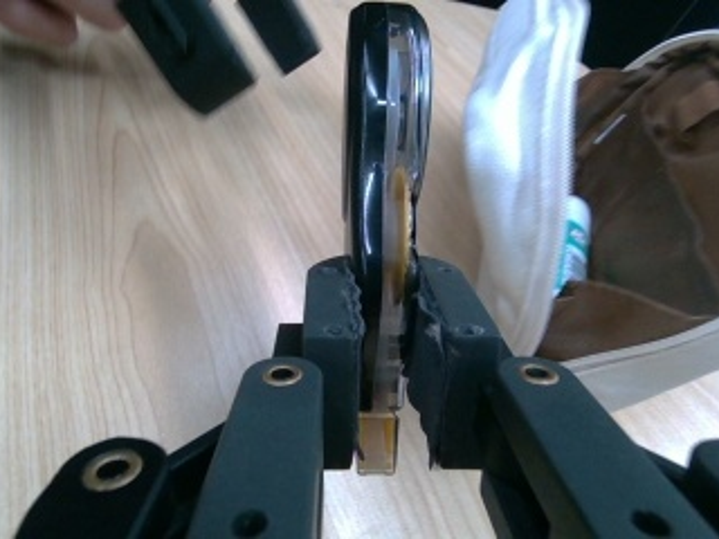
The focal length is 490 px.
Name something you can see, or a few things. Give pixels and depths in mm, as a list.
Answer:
- flat black dispenser (383, 135): 89 mm

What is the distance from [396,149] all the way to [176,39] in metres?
0.085

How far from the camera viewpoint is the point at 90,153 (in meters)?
0.195

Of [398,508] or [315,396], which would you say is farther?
[398,508]

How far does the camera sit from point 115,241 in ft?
0.557

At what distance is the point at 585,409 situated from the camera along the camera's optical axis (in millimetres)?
64

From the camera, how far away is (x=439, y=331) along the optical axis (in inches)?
3.12

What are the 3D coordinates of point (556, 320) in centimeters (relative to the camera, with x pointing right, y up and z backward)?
(6.0, -1.6, -15.2)

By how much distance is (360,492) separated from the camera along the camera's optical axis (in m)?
0.139

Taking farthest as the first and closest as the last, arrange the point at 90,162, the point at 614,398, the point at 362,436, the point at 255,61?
the point at 255,61, the point at 90,162, the point at 614,398, the point at 362,436

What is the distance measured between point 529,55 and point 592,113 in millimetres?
177

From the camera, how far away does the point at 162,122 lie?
224 millimetres

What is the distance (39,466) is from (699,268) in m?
0.203

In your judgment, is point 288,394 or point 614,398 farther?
point 614,398

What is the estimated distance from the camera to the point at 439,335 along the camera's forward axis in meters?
0.079

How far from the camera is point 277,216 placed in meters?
0.206

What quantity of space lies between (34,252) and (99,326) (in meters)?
0.037

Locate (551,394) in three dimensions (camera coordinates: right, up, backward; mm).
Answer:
(26, -17, -67)
